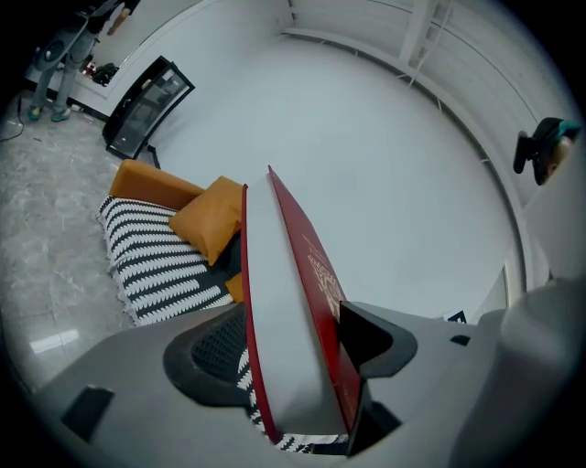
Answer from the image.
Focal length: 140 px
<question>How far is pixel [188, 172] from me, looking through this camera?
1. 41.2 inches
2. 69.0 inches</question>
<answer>1</answer>
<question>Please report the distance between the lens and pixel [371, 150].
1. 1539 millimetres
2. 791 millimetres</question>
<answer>2</answer>
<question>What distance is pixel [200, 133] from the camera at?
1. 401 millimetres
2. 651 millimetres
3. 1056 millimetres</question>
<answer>3</answer>
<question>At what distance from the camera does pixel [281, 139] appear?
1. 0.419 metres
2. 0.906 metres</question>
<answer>2</answer>
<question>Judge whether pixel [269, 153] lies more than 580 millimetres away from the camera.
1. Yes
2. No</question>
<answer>1</answer>
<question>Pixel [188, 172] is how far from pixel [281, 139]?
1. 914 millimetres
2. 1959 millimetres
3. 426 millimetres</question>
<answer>1</answer>
